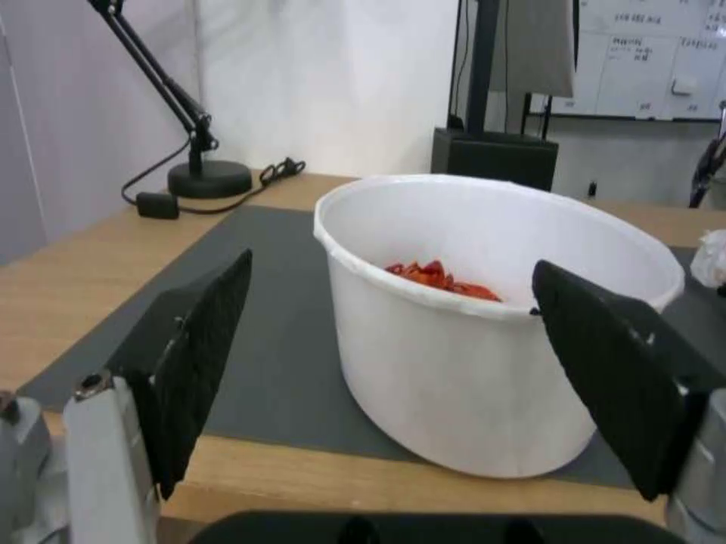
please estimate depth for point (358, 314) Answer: Roughly 8.4 in
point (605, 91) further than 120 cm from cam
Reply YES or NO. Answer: YES
